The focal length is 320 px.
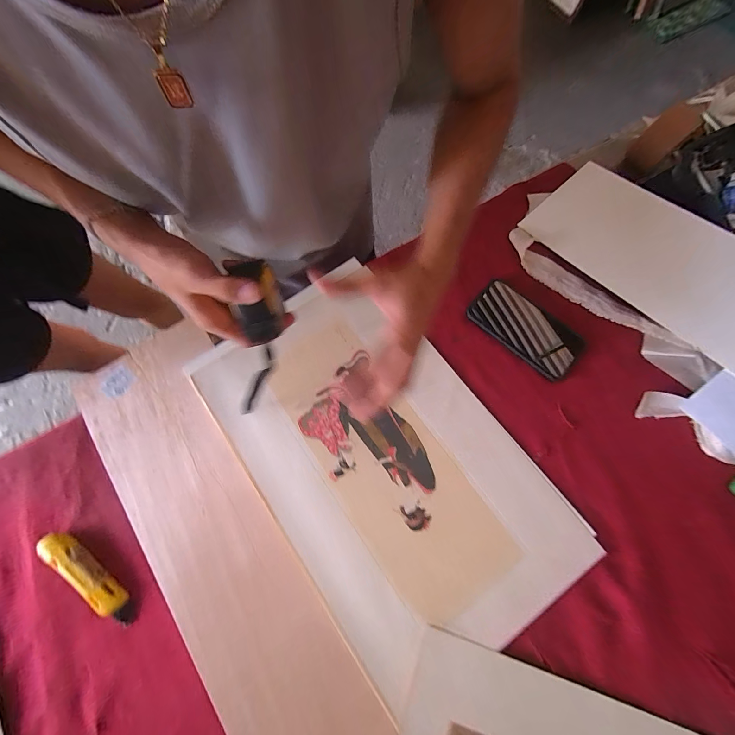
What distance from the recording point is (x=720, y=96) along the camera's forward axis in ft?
1.925

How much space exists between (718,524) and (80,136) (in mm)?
730

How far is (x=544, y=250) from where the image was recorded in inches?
19.70

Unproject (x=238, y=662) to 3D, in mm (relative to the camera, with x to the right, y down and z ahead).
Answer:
(-149, 340, 370)

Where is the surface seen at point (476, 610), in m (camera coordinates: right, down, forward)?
(0.127, 0.283, 0.375)

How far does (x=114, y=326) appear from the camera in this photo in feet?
4.487

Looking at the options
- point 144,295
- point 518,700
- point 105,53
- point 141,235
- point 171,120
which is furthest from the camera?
point 144,295

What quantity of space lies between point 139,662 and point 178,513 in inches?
6.47

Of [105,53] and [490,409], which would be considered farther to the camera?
[490,409]

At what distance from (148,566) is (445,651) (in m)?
0.370

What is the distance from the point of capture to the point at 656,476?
415mm

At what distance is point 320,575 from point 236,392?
26.0 centimetres

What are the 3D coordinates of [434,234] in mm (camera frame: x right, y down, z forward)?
(64, -128, 311)

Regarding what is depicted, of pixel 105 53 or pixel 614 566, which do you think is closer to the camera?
pixel 105 53

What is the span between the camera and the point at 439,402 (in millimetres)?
441

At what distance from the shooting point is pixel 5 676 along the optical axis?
1.239ft

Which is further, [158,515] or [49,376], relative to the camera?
[49,376]

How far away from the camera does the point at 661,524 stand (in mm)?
399

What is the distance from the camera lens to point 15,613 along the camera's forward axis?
0.396 m

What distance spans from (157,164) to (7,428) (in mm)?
1671

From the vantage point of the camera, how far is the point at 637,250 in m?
0.563

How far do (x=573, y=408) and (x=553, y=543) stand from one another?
17.4cm

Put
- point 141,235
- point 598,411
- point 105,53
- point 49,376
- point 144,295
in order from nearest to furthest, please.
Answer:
1. point 105,53
2. point 141,235
3. point 598,411
4. point 144,295
5. point 49,376
